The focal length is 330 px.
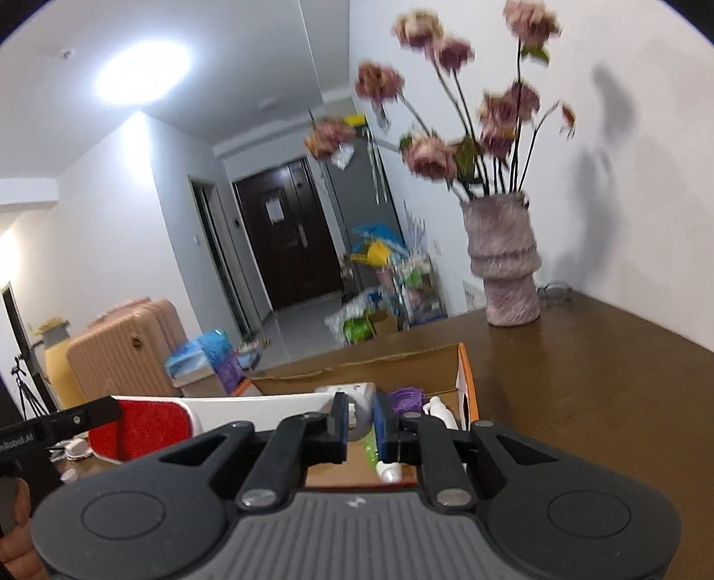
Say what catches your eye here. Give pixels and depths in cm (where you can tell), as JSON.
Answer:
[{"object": "wooden table", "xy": [580, 379], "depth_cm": 35.3}, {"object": "purple lid", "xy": [405, 399], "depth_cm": 41.1}, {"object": "white bottle", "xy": [440, 410]}, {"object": "box", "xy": [464, 379], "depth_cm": 33.6}]

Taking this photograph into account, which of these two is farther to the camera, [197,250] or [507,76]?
[197,250]

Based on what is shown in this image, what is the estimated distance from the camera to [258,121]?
3669 mm

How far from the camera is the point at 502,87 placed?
0.601m

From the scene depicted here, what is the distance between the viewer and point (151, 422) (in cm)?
16.7

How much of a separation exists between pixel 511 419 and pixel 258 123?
4671mm

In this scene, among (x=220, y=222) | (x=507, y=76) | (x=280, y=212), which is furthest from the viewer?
(x=280, y=212)

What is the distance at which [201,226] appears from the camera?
325.3cm

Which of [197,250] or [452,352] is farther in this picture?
[197,250]

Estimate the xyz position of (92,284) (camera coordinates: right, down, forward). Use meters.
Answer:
(-2.666, -0.372, 2.507)

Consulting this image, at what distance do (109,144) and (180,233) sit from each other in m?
1.283

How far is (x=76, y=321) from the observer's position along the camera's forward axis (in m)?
2.578

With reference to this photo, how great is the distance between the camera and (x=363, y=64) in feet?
1.211

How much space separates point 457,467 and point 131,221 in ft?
10.727

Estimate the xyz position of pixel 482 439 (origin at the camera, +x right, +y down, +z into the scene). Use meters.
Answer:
(0.033, 0.031, 0.080)

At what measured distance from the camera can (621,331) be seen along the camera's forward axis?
40.8 centimetres

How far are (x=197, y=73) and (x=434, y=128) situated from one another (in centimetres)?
226.6

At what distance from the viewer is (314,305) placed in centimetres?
468.9
